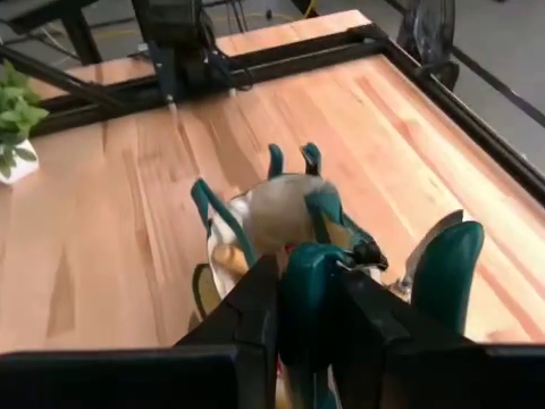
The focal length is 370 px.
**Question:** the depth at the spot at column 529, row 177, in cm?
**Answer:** Roughly 49.3 cm.

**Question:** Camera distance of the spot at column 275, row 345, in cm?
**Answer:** Roughly 7.4 cm.

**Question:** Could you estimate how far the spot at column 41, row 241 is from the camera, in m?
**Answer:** Roughly 0.465 m.

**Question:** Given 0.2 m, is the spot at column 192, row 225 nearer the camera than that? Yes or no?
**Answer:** No.

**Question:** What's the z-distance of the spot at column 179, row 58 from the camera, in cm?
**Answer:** Roughly 59.7 cm.

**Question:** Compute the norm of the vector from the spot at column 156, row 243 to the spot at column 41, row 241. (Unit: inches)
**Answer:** Roughly 5.9 in.

